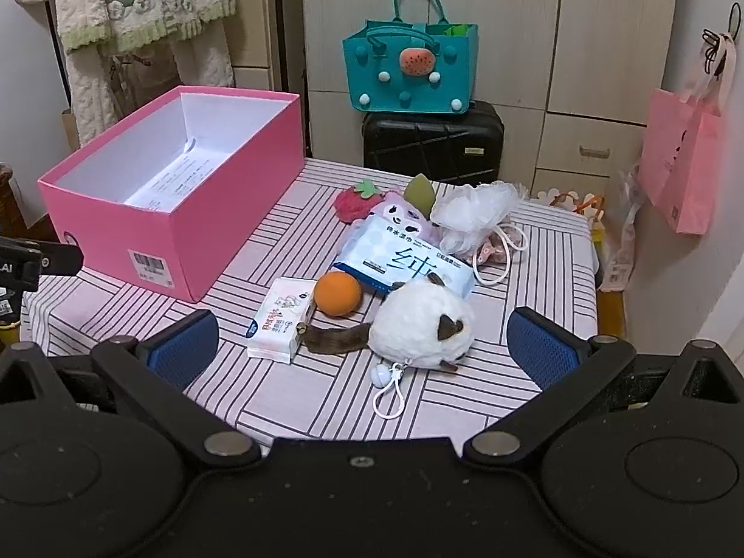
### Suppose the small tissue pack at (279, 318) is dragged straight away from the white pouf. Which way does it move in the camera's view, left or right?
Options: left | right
left

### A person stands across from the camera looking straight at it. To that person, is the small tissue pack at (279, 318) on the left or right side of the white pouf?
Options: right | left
right

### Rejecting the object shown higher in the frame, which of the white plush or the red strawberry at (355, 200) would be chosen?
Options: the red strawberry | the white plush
the white plush

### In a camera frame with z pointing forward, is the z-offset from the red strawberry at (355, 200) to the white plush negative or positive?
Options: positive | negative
negative

